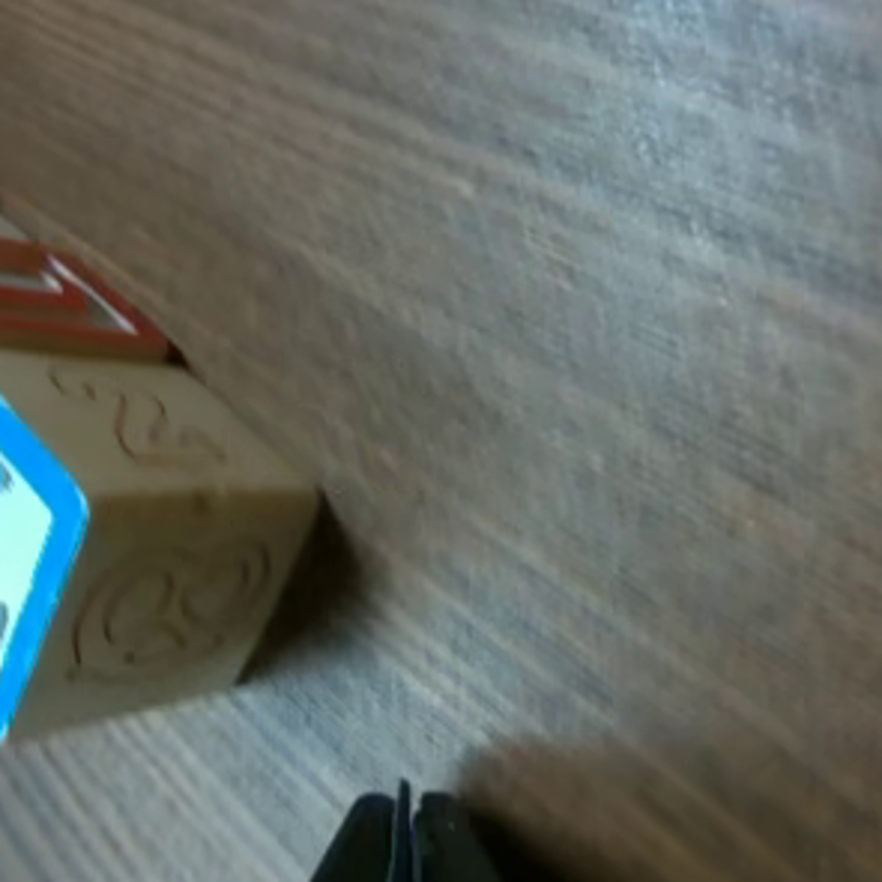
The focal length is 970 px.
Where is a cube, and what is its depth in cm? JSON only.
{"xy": [106, 515], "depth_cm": 8.7}
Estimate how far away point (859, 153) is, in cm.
7.3
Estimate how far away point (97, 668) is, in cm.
9.6
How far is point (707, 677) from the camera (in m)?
0.081
